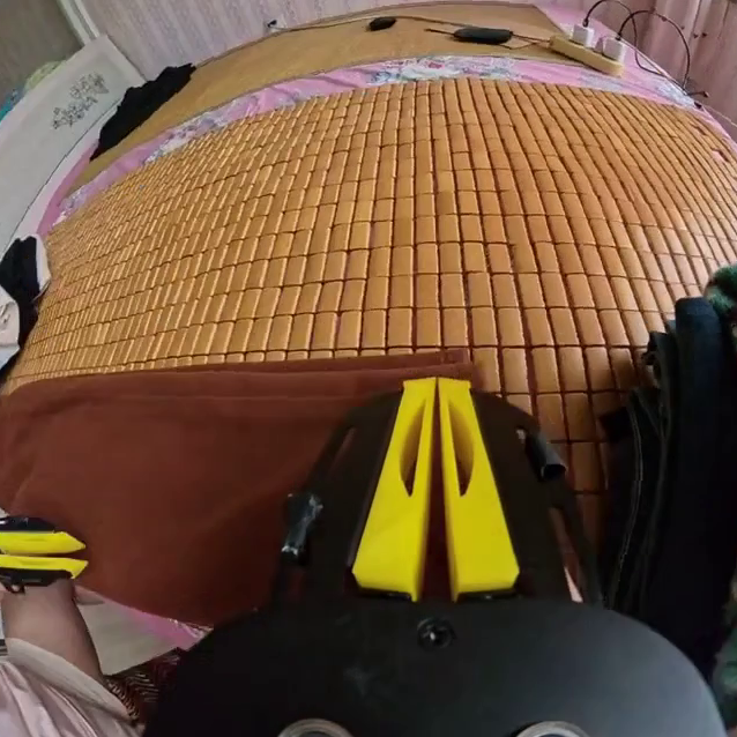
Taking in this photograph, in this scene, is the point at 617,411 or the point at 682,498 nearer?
the point at 682,498

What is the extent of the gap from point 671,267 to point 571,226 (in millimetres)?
116

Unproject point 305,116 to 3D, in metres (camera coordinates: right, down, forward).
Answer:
(-0.131, -0.435, 0.472)

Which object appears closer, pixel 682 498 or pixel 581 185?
pixel 682 498

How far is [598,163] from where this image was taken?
11.29 inches

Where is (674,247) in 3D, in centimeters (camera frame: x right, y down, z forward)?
(31.2, -13.6, 22.5)

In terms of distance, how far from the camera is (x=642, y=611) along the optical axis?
88mm

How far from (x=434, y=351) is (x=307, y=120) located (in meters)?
0.486

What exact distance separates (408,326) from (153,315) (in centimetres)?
34.2

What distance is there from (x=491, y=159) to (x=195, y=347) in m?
0.392

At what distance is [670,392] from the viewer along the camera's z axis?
123 millimetres

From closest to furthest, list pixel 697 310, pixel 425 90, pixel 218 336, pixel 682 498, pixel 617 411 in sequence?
pixel 682 498
pixel 697 310
pixel 617 411
pixel 218 336
pixel 425 90

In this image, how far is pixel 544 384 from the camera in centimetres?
21.9

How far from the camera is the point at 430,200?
0.317 metres

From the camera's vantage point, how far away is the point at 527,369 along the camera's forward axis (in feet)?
0.747

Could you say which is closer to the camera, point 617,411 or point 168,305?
point 617,411

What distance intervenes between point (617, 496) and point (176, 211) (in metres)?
0.663

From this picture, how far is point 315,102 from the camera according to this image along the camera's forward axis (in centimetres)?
49.2

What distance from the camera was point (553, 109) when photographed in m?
0.345

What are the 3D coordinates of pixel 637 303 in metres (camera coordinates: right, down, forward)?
(0.237, -0.063, 0.220)

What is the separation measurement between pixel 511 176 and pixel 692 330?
27.0 centimetres

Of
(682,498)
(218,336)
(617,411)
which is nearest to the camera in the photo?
(682,498)

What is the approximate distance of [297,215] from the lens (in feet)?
1.187
